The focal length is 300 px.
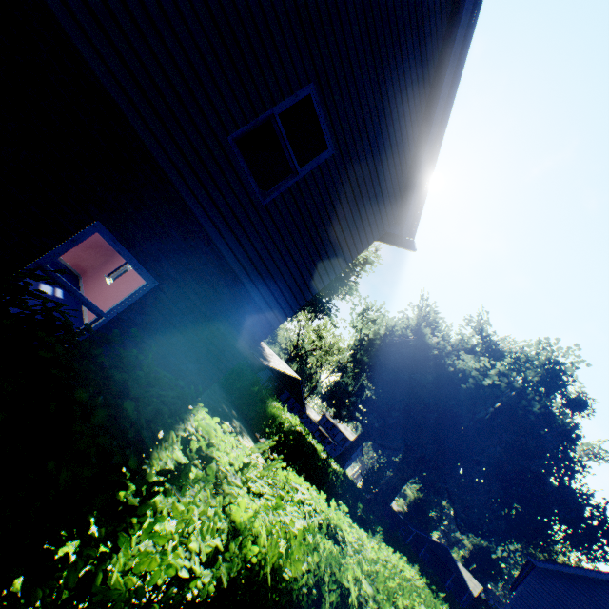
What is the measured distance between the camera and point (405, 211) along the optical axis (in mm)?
6195

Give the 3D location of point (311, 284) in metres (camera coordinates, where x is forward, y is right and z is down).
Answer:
(5.91, 0.14, -0.40)

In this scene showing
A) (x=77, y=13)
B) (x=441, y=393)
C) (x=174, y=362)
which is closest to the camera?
(x=77, y=13)

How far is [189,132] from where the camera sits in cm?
379

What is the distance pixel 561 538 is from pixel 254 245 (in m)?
37.6

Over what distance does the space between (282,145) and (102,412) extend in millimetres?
4449

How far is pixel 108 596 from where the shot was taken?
3.83 feet

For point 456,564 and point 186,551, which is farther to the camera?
point 456,564

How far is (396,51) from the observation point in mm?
5074

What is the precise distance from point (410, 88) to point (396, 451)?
69441 millimetres

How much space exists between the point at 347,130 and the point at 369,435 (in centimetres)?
6720

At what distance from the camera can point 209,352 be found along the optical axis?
16.9 ft

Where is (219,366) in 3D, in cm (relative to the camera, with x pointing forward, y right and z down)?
(538, -150, 110)

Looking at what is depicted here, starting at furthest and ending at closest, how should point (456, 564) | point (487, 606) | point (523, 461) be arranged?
point (487, 606) → point (456, 564) → point (523, 461)

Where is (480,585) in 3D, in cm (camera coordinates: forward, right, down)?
(5353, 3086, 4943)

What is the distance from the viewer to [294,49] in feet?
13.6

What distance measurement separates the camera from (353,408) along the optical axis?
2616 inches

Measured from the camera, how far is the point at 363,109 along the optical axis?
16.8 feet

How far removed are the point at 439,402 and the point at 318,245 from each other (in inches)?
1053

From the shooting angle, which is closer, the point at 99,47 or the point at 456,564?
the point at 99,47

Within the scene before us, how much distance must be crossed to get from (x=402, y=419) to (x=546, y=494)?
36.5 feet

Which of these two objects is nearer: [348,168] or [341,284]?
[348,168]

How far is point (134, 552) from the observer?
130 centimetres
